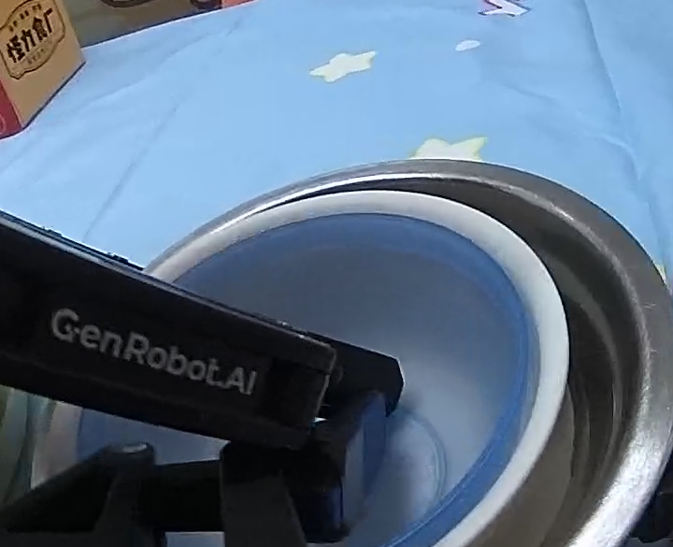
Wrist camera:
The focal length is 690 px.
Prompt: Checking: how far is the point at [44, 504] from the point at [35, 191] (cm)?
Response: ~34.3 centimetres

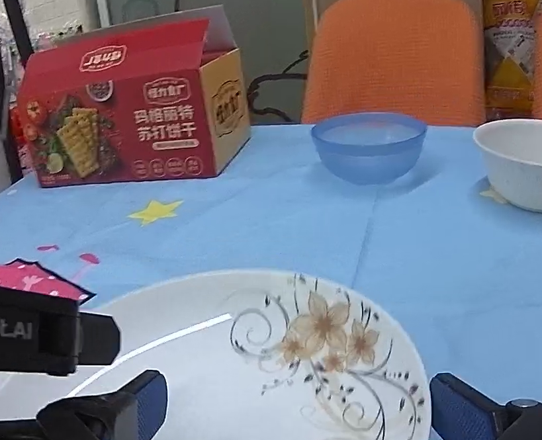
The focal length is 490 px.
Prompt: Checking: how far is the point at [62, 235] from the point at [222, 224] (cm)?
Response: ~14.8 centimetres

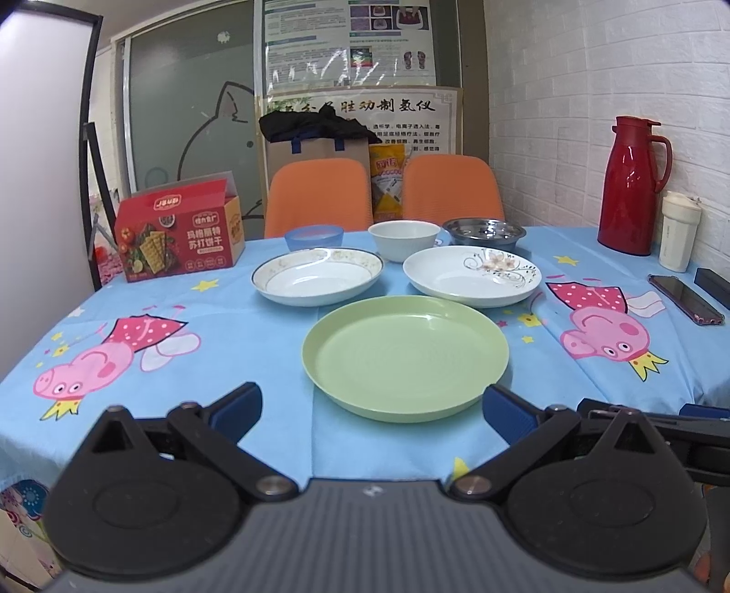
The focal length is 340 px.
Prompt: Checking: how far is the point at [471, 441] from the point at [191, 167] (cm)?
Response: ~176.9 centimetres

